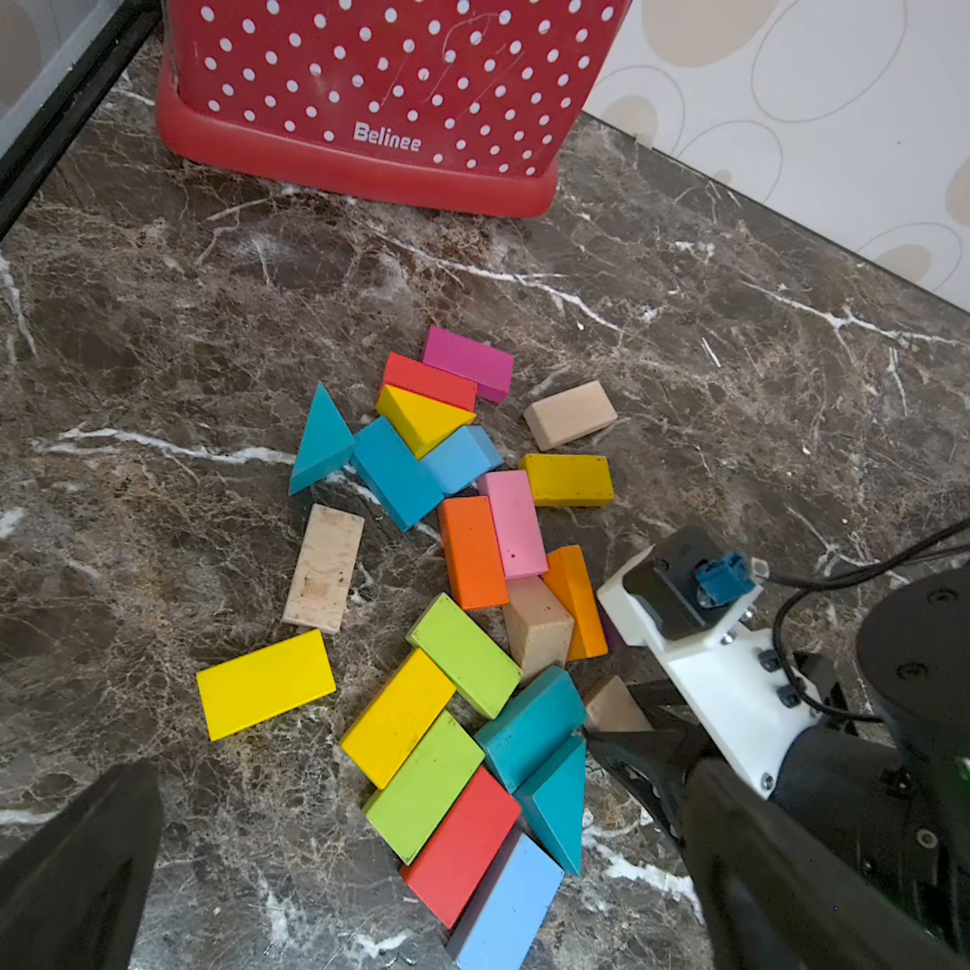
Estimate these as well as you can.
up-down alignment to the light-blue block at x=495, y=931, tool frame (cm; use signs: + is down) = +20.2
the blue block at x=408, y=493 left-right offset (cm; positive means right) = -0.4
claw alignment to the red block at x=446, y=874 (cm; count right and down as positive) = +1.5, +18.2
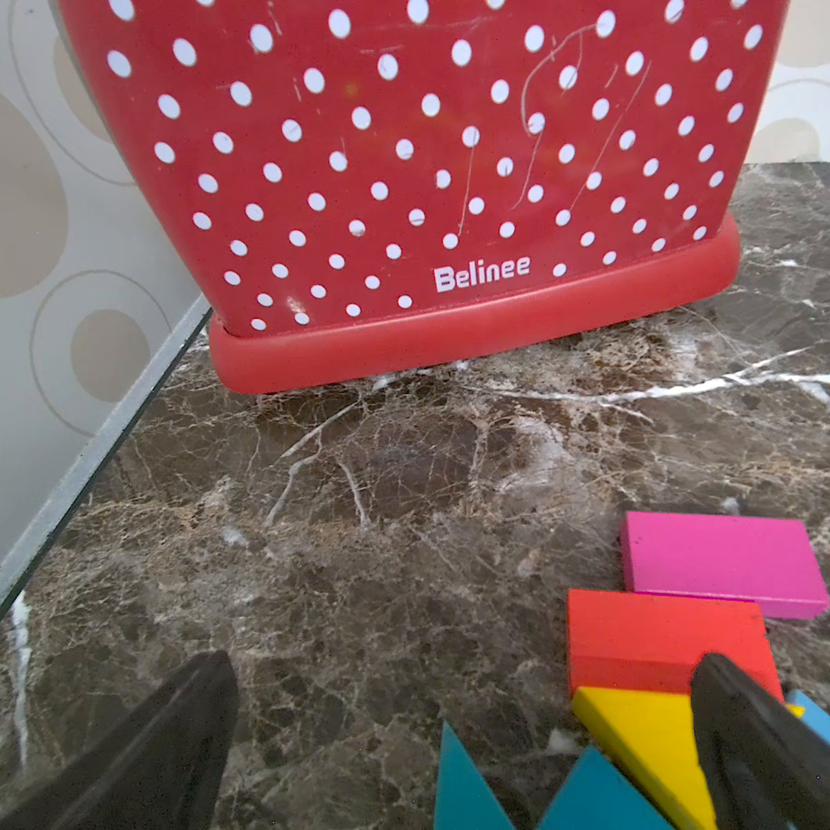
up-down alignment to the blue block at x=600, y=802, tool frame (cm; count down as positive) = +5.4
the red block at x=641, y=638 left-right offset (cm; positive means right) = +5.8
